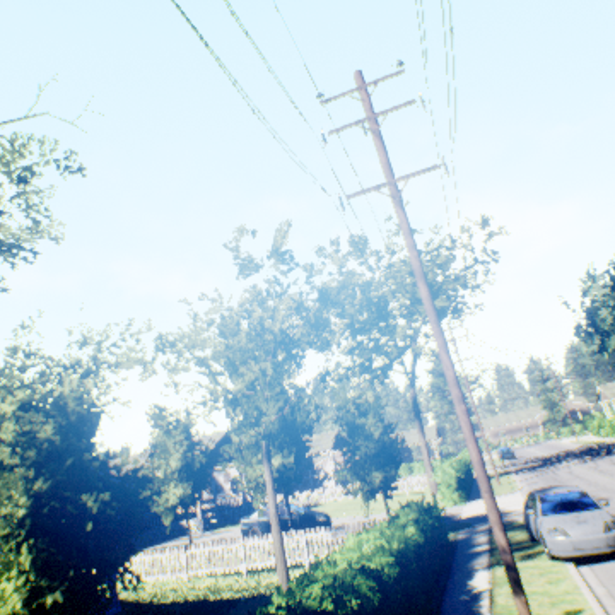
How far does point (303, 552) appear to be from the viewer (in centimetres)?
2262

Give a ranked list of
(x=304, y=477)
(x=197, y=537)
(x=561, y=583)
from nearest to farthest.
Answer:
(x=561, y=583), (x=197, y=537), (x=304, y=477)

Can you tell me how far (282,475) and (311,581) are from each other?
16453mm

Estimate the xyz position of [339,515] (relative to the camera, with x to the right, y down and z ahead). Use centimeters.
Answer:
(198, 1337, 3679)

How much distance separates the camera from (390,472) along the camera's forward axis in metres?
23.6

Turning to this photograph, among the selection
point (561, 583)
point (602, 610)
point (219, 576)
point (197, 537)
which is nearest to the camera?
point (602, 610)

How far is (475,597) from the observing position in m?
13.8

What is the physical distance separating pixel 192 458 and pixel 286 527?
7418mm

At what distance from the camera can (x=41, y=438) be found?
952cm

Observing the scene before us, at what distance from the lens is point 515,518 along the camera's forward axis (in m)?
24.4

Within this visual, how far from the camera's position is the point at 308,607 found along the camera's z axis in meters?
8.03

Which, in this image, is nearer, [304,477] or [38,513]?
[38,513]

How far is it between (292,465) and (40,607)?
51.3 feet

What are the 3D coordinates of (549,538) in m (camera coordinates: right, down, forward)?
(6.42, 6.11, 15.25)

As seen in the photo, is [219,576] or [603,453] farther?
[603,453]

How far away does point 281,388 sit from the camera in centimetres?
2600

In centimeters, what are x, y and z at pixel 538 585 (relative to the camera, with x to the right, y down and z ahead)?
(543, 649, 1356)

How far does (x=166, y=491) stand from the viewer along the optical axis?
26249 mm

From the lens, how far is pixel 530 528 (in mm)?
17889

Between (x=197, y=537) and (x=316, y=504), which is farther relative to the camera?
(x=316, y=504)

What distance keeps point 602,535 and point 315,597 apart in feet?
32.2

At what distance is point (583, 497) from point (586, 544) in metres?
2.03

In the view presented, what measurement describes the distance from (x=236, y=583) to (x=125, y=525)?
13.9 m
